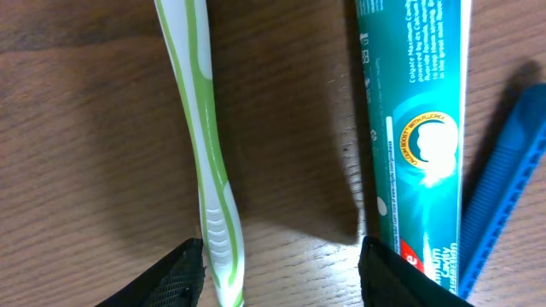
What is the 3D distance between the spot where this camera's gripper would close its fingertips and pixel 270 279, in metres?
0.02

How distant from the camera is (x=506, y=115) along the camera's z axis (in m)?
0.09

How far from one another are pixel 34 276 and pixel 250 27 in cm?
12.1

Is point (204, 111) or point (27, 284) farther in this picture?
point (27, 284)

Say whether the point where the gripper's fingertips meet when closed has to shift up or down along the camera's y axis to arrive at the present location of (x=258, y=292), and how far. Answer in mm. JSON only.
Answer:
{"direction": "down", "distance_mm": 21}

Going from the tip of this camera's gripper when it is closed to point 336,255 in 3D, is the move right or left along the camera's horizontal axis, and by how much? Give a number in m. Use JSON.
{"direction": "right", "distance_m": 0.024}

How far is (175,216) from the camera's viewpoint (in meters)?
0.10

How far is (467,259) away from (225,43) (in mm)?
104

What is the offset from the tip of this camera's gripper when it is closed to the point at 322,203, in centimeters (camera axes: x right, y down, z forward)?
(1.7, -1.6, 0.1)

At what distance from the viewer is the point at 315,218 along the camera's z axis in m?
0.10

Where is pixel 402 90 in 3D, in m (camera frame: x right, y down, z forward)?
(0.033, -0.016, 0.071)

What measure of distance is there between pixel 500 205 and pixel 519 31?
0.05m

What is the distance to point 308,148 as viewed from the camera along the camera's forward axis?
0.09 meters

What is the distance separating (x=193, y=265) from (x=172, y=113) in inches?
1.88

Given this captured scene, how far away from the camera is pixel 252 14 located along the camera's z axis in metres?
0.08

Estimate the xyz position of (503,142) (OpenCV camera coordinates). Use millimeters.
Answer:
(71, -3, 84)

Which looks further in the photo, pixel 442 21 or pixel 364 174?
pixel 364 174

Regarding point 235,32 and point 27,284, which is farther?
point 27,284

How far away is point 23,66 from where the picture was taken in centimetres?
8.1

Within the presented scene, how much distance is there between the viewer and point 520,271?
0.352 ft

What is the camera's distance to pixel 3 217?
0.10 meters

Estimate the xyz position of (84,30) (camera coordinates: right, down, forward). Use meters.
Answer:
(-0.055, -0.035, 0.078)

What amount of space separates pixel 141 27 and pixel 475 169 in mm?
115

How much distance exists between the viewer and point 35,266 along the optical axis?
0.338 ft

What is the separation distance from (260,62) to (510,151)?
80 mm
